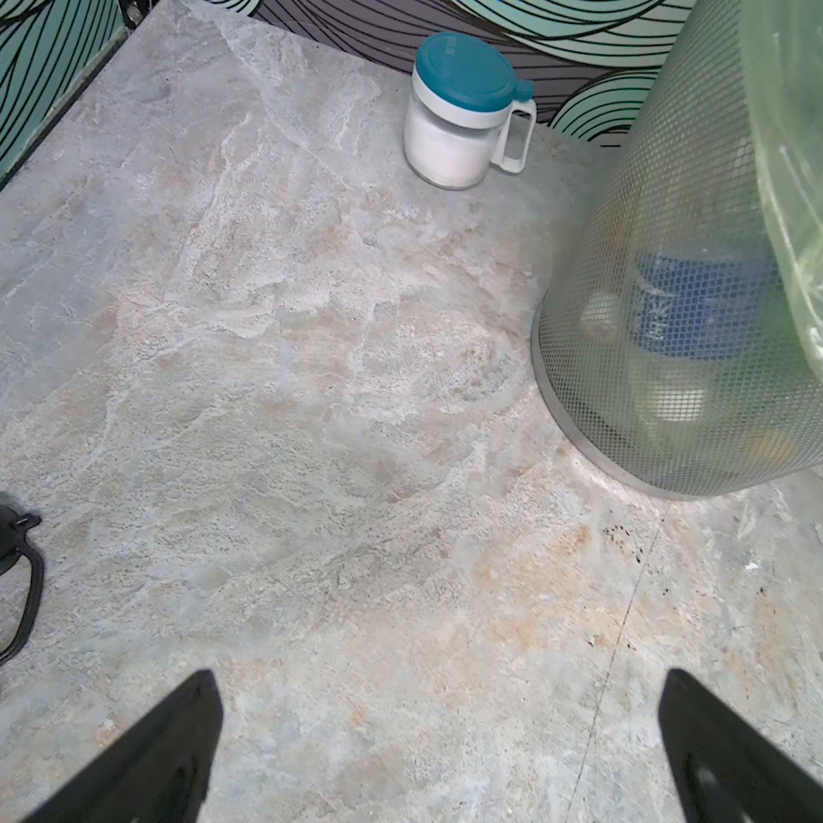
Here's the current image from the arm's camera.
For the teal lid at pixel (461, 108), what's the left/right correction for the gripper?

About 0.9 in right, I think.

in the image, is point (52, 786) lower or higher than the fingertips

In the image, point (52, 786) appears lower than the fingertips.

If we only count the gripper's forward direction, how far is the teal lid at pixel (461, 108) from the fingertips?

Approximately 14.5 in.

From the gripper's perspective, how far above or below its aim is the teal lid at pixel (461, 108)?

5.2 in up in the wrist view.

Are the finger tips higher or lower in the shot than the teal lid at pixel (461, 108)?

The finger tips are lower in the shot.

